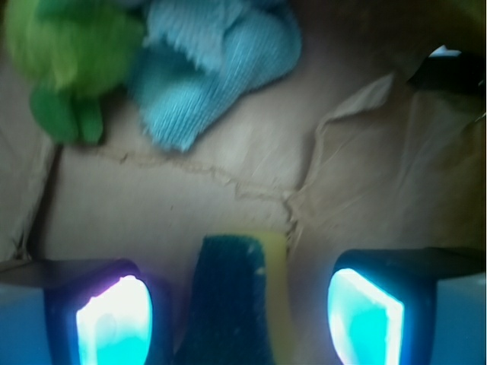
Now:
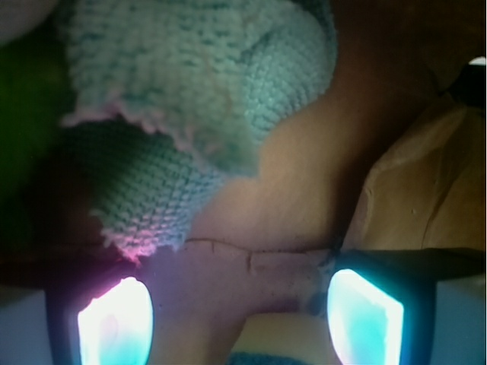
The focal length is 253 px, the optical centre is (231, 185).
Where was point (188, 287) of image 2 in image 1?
[191, 197]
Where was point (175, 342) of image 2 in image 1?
[176, 237]
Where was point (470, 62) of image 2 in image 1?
[427, 58]
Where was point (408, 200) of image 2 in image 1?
[373, 164]
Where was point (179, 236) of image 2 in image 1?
[185, 139]
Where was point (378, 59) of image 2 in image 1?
[344, 56]
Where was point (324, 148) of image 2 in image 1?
[299, 115]
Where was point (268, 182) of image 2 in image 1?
[254, 133]
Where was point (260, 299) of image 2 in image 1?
[243, 221]
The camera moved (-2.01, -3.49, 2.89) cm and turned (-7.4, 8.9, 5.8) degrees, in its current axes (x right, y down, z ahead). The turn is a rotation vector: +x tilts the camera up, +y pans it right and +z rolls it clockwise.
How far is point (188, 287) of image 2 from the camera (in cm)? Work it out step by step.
Same point in image 1: (191, 197)
Lens distortion: small
With the camera's turn undone = (191, 197) rotated by (7.4, -8.9, -5.8) degrees = (149, 170)
Disparity in y = 170 − 287 = -117 px
Pixels from centre = 170 − 185 = -15 px
Depth = (focal length × move down − pixels from centre × move ahead) / disparity = (253 × (-3.49) − (-15) × 2.89) / (-117) = (-882.97 − (-43.35)) / (-117) = -839.62 / (-117) = 7.2 cm
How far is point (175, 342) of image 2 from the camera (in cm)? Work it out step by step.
Same point in image 1: (176, 237)
Lens distortion: too large to triangulate
Depth by eye ≈ 7.1 cm
